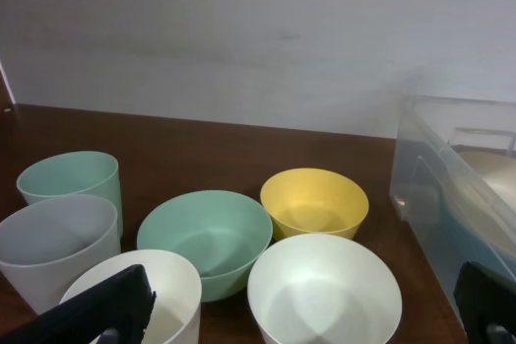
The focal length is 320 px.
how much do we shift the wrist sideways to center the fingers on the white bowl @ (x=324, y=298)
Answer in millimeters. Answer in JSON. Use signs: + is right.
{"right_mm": 16}
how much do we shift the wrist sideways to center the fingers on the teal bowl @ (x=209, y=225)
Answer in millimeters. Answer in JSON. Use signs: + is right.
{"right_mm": -106}
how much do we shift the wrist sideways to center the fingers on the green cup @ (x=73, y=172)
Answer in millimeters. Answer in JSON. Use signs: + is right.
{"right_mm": -228}
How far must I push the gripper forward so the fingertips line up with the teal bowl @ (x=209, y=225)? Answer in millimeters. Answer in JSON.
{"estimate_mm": 213}
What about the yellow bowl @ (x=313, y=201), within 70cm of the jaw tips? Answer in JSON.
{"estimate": true}
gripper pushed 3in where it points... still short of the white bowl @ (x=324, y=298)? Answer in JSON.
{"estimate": true}
